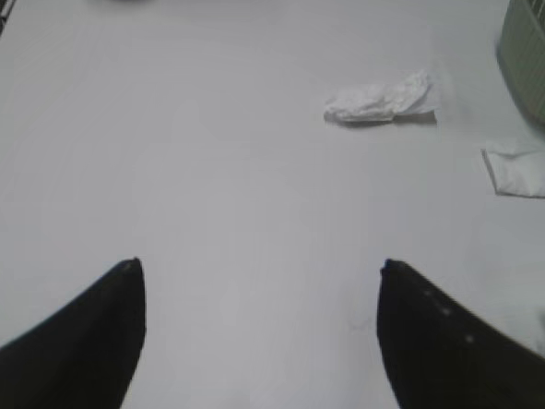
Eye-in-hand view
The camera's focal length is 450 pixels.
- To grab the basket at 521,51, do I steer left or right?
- I'd say right.
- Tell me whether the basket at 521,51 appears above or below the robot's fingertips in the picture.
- The basket at 521,51 appears above the robot's fingertips in the picture.
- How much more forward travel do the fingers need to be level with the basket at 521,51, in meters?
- 0.323 meters or so.
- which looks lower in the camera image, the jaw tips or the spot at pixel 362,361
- In the camera image, the spot at pixel 362,361 appears lower than the jaw tips.
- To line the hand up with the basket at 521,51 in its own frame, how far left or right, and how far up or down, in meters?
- Move 0.237 meters to the right and 0.033 meters up.
